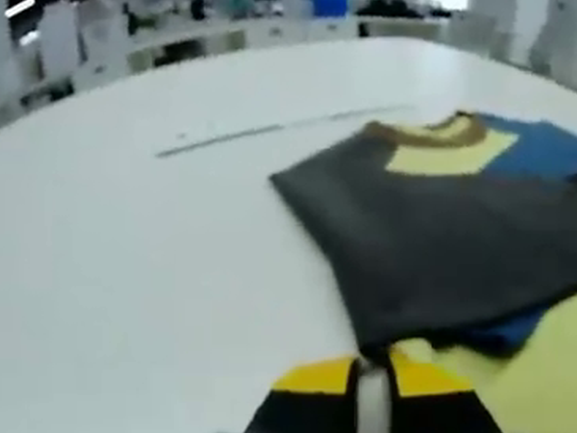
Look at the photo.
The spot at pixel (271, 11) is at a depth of 484.9 cm.
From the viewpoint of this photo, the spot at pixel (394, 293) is 13.6 cm away.
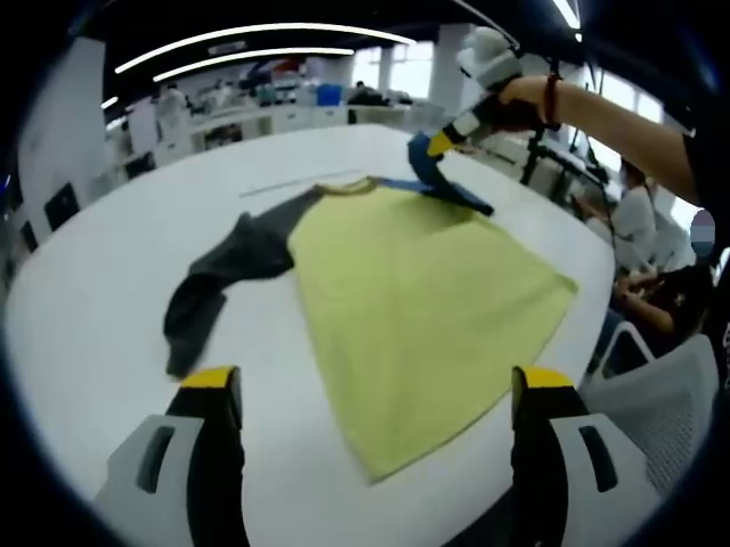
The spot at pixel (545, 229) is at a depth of 41.5 cm.
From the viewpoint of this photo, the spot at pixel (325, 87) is 204.0 cm away.
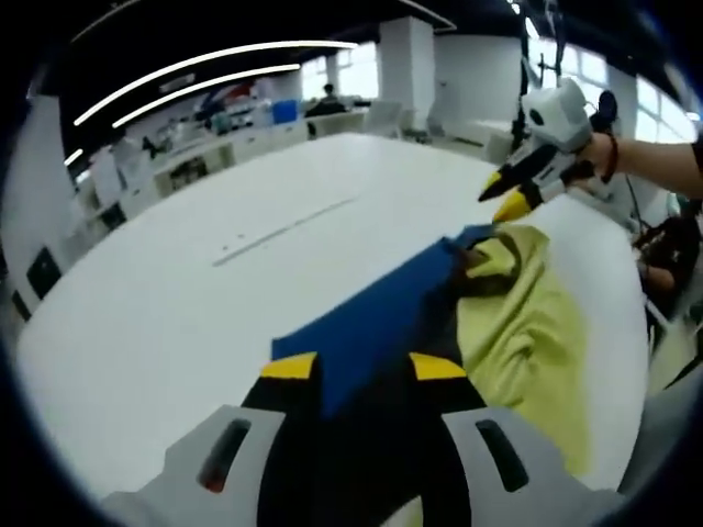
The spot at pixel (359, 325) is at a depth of 19.9 cm.
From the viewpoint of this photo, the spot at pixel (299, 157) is 69.8 cm away.
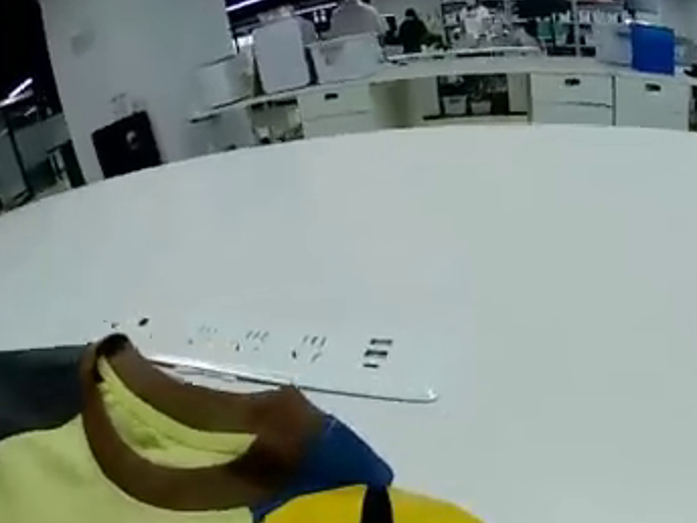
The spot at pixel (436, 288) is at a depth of 29.0 cm.
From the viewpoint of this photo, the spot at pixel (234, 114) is 270.9 cm away.
